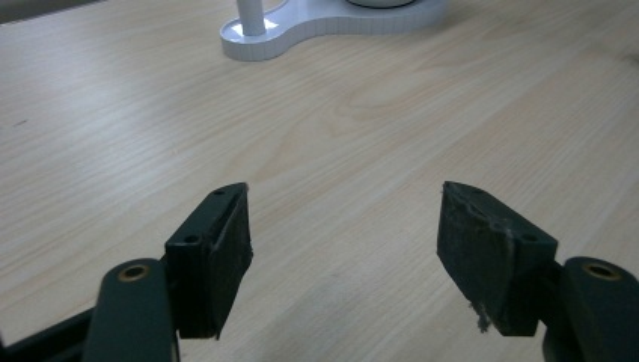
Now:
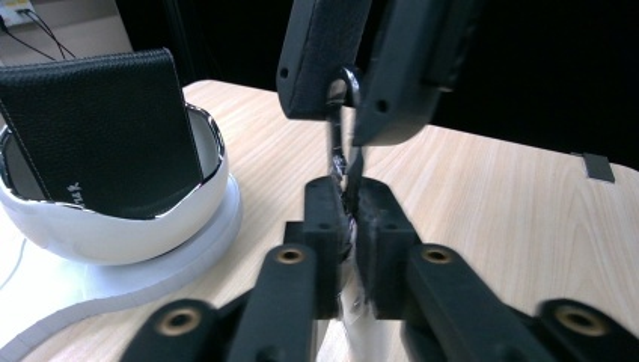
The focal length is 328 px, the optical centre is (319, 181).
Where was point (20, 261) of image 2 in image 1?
out of view
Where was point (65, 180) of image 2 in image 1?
out of view
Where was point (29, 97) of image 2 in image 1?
out of view
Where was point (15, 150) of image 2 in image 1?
out of view
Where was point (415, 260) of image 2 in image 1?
on the gripper
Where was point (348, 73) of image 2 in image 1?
moved
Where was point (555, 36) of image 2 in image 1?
out of view
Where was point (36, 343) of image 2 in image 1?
[307, 37]
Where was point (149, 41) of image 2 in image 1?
out of view
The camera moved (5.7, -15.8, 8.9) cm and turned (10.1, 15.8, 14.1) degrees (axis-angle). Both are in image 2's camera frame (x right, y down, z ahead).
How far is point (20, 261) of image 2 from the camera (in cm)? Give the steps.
Match in image 1: out of view, so can't triangulate
Depth by eye: about 23.2 cm
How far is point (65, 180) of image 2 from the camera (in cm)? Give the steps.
Match in image 1: out of view, so can't triangulate
Depth by eye: about 19.8 cm
